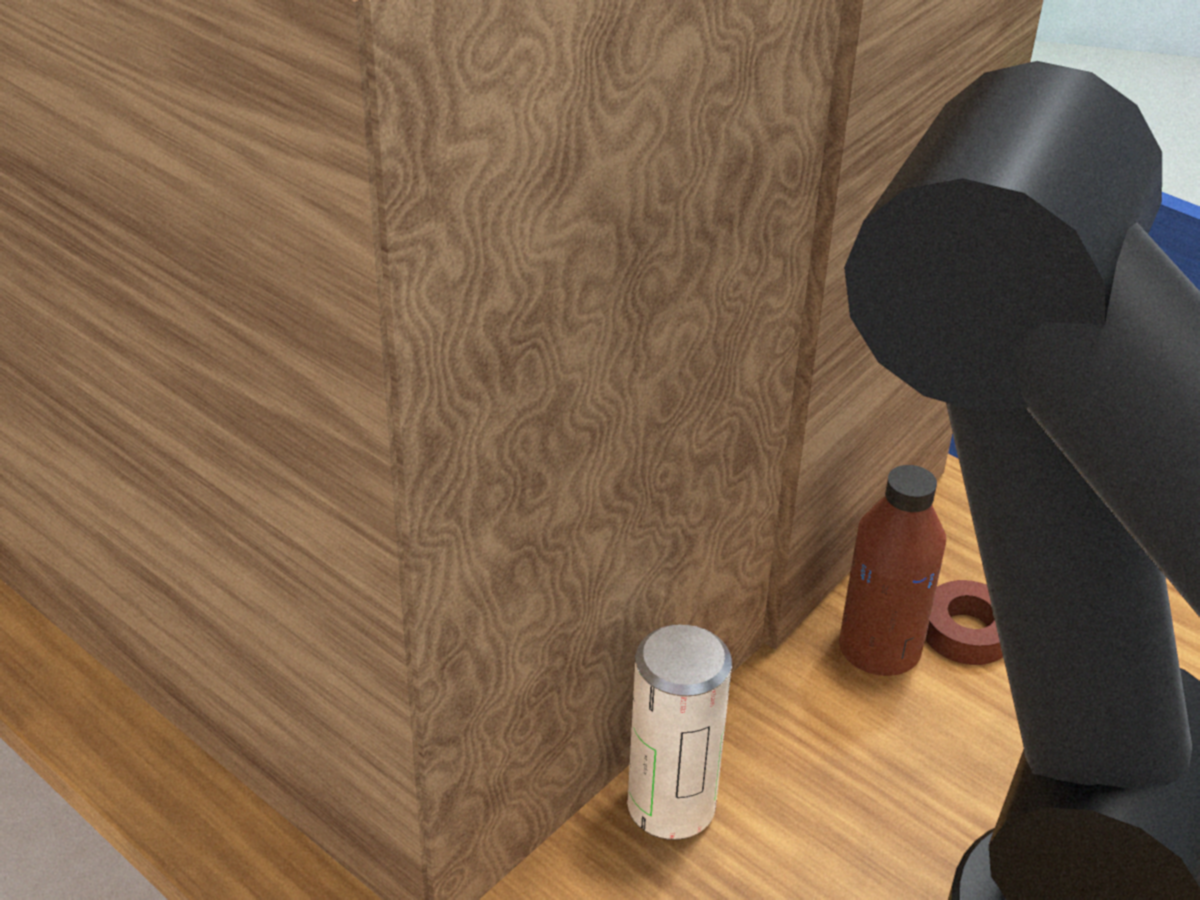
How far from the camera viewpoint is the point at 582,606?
2.776ft

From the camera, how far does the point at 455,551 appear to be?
72.8 cm

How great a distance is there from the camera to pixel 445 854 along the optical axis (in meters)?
0.851

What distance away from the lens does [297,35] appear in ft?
1.869

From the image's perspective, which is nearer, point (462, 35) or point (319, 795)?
point (462, 35)

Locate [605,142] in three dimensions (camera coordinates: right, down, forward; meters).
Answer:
(0.002, -0.131, 0.678)

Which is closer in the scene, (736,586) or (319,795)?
(319,795)

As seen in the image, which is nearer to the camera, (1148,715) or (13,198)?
(1148,715)

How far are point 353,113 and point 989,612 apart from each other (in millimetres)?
660

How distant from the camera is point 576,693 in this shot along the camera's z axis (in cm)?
88.6

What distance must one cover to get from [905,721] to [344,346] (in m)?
0.522

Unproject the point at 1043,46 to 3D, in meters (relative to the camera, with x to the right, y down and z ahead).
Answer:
(0.942, -0.857, 3.373)

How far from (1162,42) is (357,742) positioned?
301.4cm

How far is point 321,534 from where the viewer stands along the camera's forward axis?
741mm

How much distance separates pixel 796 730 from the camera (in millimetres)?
1009

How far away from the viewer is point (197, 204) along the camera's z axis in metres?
0.674

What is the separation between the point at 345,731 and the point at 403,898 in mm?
118
